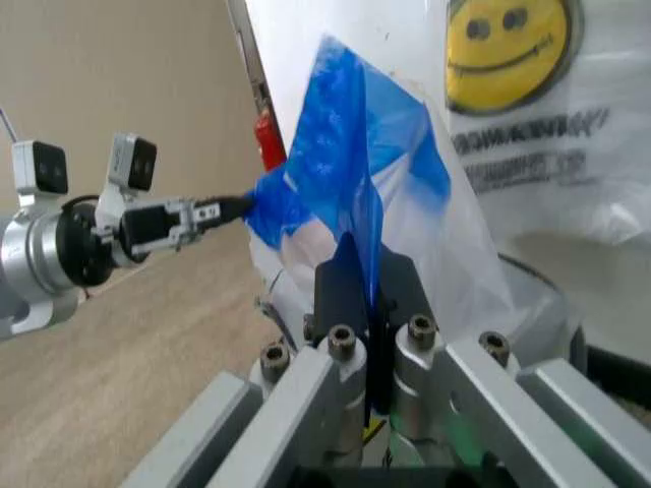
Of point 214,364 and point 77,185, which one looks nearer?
point 214,364

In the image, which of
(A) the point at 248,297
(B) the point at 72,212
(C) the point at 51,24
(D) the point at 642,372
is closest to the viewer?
(B) the point at 72,212

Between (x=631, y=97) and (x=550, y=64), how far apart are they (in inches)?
3.11

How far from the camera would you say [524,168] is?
0.407 meters

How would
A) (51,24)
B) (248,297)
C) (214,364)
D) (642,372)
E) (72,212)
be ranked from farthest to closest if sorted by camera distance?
(51,24) → (248,297) → (214,364) → (642,372) → (72,212)

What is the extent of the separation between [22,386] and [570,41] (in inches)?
72.45

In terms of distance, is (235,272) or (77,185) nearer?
(235,272)

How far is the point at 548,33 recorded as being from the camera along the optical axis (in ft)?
1.190

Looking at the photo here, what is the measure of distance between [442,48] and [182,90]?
2.029 meters

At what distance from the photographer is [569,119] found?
0.374 m

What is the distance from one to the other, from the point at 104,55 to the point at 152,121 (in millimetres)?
363

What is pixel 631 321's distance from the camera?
1.350ft

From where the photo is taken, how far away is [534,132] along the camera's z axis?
39.5 centimetres

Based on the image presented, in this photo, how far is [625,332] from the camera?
42.1 centimetres

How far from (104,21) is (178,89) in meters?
0.468

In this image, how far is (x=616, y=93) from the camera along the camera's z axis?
335 mm

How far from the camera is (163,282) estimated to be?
5.647ft

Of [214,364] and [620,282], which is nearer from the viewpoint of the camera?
[620,282]

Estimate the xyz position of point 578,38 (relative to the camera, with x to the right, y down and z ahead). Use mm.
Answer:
(275, -167, 348)

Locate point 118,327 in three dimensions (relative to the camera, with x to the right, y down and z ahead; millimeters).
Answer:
(-894, 268, 1438)

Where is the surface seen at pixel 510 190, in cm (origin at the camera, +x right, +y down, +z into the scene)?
(23.9, -5.3, 41.5)

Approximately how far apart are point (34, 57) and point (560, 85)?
2447 millimetres

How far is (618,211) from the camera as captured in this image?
0.358m
